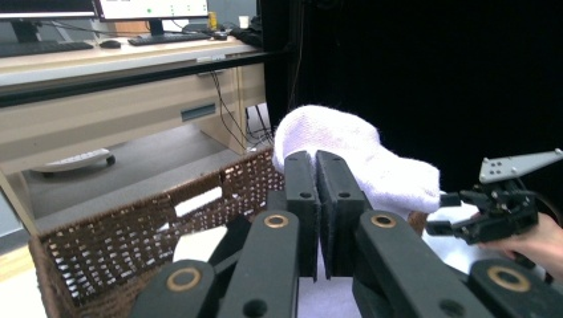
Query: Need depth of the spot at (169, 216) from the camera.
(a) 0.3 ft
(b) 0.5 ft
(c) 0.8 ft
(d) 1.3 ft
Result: (d)
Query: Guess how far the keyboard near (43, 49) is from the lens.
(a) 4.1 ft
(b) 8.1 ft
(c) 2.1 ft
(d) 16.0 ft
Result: (a)
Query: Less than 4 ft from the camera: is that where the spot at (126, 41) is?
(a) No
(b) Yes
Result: (a)
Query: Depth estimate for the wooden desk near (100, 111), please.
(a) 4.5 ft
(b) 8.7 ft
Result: (a)
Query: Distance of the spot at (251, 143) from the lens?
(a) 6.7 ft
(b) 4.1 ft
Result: (a)
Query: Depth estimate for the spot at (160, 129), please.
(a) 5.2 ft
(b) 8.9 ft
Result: (a)
